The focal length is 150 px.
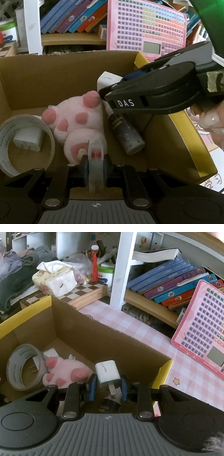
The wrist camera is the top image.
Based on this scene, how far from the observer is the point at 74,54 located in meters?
0.208

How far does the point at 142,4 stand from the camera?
39.4 centimetres

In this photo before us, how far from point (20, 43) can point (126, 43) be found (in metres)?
0.349

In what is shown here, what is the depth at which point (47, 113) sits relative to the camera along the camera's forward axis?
188 mm

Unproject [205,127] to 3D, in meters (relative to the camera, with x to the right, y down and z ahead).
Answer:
(0.079, 0.011, 0.109)

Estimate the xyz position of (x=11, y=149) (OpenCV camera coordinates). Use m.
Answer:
(-0.153, 0.057, 0.190)

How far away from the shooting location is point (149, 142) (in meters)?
0.226

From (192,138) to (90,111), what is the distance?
0.125 m

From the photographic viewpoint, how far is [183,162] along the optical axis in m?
0.150

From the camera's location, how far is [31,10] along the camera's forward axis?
28.8 centimetres

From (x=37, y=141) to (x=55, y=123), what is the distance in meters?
0.044

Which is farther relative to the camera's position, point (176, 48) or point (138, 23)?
point (176, 48)

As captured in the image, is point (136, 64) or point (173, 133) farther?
point (136, 64)

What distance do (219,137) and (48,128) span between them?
18.4cm

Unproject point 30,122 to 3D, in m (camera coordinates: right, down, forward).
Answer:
(-0.109, 0.012, 0.180)

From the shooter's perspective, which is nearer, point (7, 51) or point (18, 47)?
point (7, 51)

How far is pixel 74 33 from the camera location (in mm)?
455

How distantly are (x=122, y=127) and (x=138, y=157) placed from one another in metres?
0.057

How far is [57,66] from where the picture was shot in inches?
8.41

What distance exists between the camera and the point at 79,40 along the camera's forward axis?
425 mm

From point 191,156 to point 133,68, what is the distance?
0.176 metres

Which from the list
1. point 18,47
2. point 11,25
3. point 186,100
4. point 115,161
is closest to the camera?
point 186,100

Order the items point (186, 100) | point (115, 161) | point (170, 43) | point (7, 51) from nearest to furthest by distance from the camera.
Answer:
point (186, 100), point (115, 161), point (7, 51), point (170, 43)
